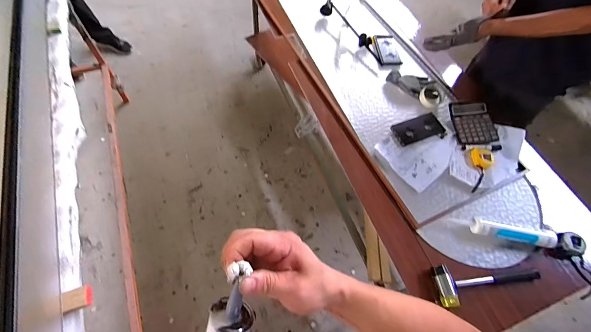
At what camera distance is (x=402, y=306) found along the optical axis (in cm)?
38.2

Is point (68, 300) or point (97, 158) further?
point (97, 158)

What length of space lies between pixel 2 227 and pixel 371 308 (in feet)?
2.981

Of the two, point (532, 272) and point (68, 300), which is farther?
point (532, 272)

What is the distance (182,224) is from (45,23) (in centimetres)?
107.2

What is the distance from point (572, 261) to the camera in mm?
834

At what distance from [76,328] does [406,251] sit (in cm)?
86.8

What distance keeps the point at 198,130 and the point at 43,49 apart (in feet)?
3.073

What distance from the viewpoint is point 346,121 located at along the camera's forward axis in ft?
3.428

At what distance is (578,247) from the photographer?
0.827 meters

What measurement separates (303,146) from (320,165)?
1.346 feet

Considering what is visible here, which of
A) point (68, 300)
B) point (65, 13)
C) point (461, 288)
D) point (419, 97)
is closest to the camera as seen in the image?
point (68, 300)

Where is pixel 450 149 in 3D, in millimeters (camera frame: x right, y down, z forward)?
(535, -59, 1018)

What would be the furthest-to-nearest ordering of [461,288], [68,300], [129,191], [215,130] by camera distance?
[215,130] > [129,191] > [461,288] > [68,300]

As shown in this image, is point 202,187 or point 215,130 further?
point 215,130

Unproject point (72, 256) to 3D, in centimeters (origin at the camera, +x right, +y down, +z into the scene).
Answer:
(-60.8, 24.6, 79.7)

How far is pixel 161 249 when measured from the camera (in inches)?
61.45

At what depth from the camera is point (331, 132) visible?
3.323ft

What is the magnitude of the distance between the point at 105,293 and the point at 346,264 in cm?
121.6

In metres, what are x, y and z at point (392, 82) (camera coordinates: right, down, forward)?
(0.376, -0.326, 1.138)

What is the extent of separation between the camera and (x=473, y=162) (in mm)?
993

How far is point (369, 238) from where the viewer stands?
4.274 ft

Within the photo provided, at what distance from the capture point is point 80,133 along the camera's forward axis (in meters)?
1.031
